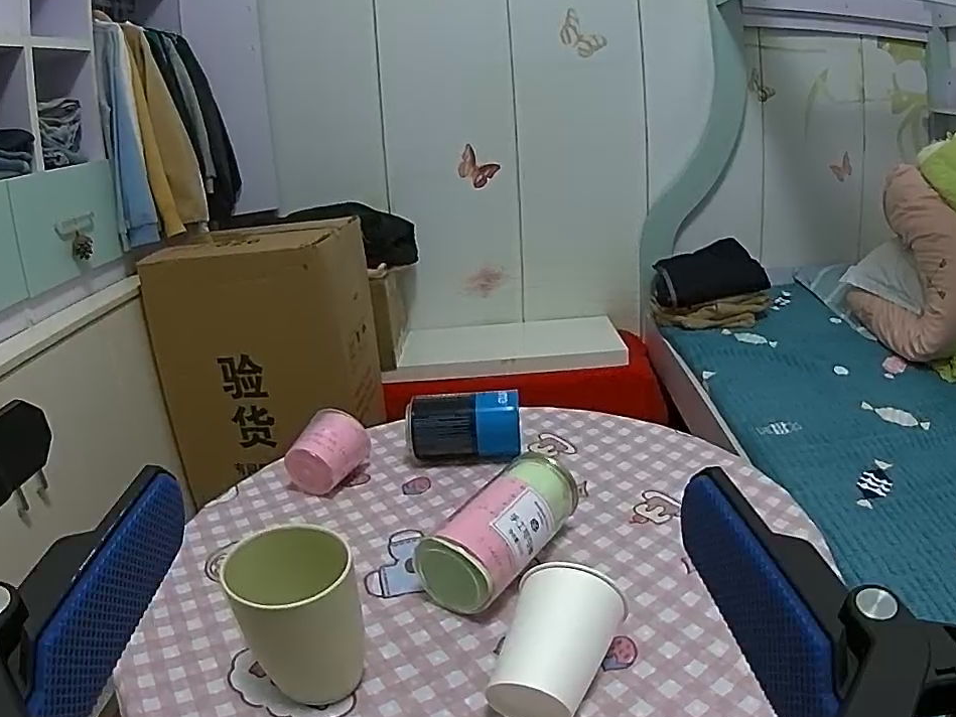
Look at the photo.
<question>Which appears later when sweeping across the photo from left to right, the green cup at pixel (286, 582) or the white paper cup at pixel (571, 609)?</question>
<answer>the white paper cup</answer>
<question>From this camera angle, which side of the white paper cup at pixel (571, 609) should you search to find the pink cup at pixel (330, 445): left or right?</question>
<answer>left</answer>
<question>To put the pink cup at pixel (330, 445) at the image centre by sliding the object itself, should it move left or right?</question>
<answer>right</answer>
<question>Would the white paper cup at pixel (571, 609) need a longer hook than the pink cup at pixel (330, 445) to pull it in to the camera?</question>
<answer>no</answer>
